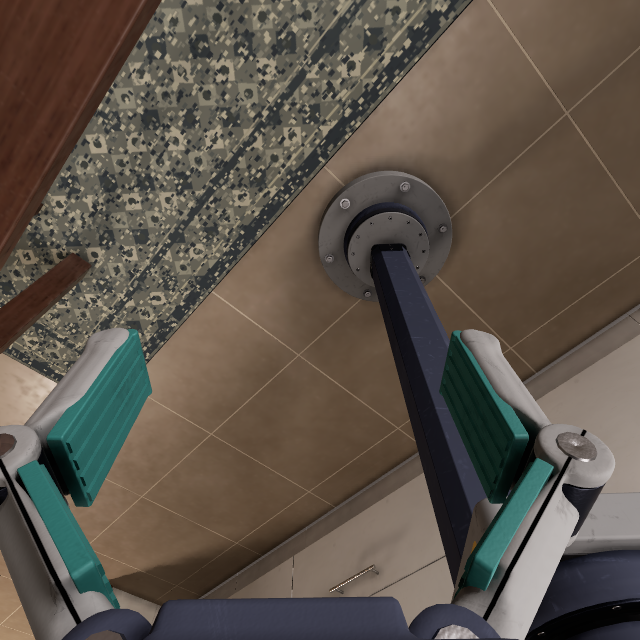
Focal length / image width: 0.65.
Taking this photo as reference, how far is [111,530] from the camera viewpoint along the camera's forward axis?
73.64 inches

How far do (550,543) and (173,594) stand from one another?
2.59m

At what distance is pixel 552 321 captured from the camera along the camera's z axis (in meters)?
1.33

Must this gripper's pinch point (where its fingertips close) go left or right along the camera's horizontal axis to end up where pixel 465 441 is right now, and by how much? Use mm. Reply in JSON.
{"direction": "right", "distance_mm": 48}

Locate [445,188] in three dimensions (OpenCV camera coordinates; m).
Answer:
(0.329, -0.345, 1.114)

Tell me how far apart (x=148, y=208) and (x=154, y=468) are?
104.6cm

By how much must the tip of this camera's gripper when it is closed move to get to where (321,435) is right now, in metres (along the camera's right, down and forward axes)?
(0.013, 0.416, 1.443)

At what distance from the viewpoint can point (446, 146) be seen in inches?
41.77

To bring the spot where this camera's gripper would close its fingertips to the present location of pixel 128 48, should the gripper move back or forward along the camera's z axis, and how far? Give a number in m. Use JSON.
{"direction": "forward", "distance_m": 0.195}

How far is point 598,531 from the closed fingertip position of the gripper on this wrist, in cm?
22.6

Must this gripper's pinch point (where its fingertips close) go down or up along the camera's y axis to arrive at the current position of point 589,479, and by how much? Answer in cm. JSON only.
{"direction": "down", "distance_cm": 1.9}

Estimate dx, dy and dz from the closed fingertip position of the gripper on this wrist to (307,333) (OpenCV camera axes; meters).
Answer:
(-0.032, 0.030, 1.209)

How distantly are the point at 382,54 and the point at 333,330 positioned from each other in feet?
2.44

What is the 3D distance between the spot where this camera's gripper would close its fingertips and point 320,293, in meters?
1.14

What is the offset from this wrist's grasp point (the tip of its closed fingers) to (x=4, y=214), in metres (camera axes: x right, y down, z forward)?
(-0.274, -0.107, 0.243)

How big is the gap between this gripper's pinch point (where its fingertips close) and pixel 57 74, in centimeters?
33.5

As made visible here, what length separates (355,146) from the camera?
105.9cm

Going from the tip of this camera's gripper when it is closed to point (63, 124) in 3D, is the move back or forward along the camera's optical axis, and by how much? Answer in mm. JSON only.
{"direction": "forward", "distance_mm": 206}

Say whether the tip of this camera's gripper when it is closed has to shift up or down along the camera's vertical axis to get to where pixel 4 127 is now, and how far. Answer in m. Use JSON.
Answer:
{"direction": "up", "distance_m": 0.168}

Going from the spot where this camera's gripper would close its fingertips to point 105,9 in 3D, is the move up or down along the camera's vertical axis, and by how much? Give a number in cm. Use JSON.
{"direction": "up", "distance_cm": 23.5}
